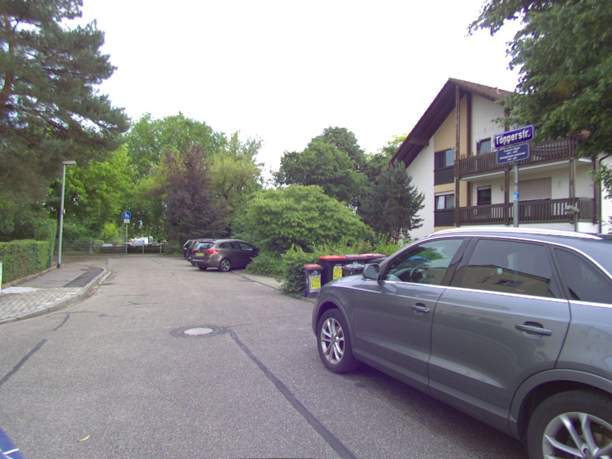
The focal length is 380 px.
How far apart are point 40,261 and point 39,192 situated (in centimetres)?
494

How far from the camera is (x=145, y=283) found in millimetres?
13157

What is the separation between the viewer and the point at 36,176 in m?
16.0

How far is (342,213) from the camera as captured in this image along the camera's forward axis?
18.3 m

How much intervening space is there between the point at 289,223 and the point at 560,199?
12420 mm

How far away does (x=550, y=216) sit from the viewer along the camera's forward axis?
18499 millimetres

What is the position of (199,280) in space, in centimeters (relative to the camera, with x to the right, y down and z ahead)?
(-400, 185, 1405)

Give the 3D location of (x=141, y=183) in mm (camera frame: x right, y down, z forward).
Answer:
(-19166, -5264, 43241)

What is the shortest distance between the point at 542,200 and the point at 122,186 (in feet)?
86.0

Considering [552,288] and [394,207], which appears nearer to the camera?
[552,288]

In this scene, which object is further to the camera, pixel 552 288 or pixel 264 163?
pixel 264 163

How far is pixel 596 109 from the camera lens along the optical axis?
4736 mm

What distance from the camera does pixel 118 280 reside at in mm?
14062

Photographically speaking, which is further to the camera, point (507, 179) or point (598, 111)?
point (507, 179)

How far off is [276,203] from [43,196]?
1047cm

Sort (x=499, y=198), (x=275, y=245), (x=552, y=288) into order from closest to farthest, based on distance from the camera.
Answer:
(x=552, y=288) → (x=275, y=245) → (x=499, y=198)

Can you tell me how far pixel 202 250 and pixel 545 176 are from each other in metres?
17.5

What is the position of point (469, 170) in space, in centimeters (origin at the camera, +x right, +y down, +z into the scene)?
(932, -329, 2250)

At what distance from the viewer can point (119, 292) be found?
1084 centimetres

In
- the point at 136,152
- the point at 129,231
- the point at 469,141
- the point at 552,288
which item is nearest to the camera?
the point at 552,288

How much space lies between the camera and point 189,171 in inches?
1212

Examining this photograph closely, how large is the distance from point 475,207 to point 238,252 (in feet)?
44.5

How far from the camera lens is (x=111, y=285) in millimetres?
12638
